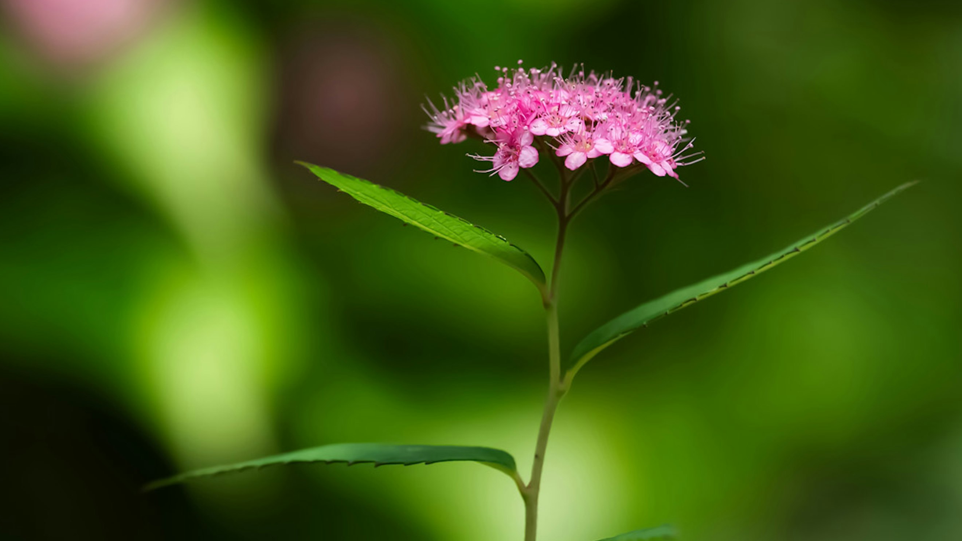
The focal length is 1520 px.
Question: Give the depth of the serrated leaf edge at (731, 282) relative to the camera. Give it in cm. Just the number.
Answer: 24.3

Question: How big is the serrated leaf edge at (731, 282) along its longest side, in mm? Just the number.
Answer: 65

